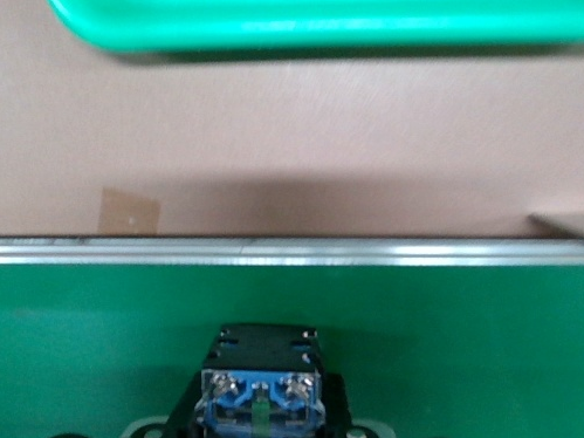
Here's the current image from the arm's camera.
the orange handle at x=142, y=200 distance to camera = Not in frame.
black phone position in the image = No black phone in this image.
